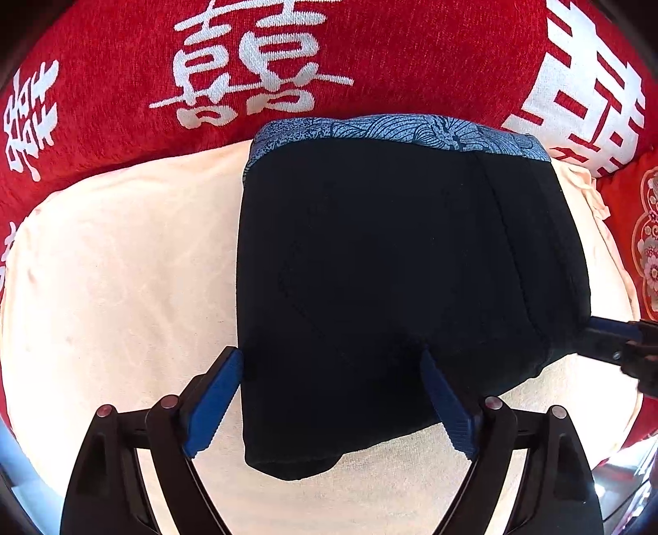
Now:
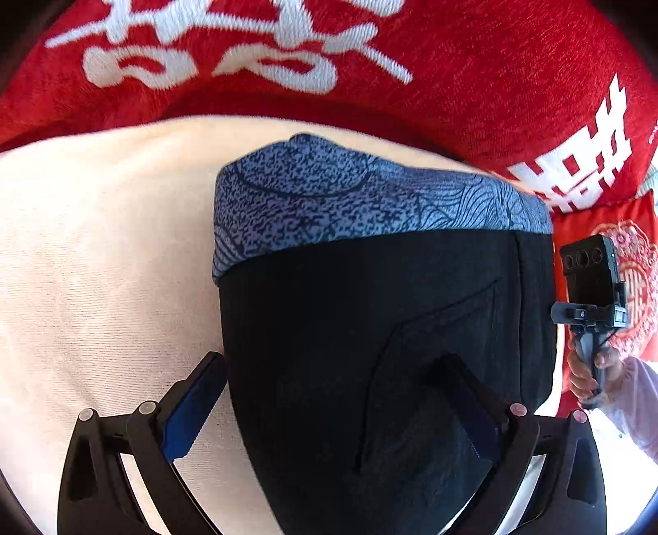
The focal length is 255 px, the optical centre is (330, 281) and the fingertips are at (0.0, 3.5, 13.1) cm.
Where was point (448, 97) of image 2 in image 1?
[386, 81]
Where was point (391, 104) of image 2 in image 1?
[354, 101]
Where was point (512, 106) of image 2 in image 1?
[444, 65]
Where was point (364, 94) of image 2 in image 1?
[333, 101]
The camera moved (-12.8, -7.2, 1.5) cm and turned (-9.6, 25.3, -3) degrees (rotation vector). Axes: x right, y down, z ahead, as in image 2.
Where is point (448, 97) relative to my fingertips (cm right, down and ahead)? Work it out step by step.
In image 1: (386, 81)
Lens distortion: too large to triangulate
Depth ≈ 12.6 cm
Right of the camera ≈ 8.1 cm
Down from the camera ≈ -12.6 cm
From the fingertips = (right, down, depth) − fingertips = (8.1, -12.6, 12.6) − (0.0, 3.5, 13.1) = (8.1, -16.1, -0.5) cm
Between the fingers? no
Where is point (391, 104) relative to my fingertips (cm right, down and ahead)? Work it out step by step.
In image 1: (354, 101)
Lens distortion: too large to triangulate
Depth ≈ 13.8 cm
Right of the camera ≈ 4.2 cm
Down from the camera ≈ -11.9 cm
From the fingertips = (right, down, depth) − fingertips = (4.2, -11.9, 13.8) − (0.0, 3.5, 13.1) = (4.2, -15.4, 0.7) cm
Between the fingers? no
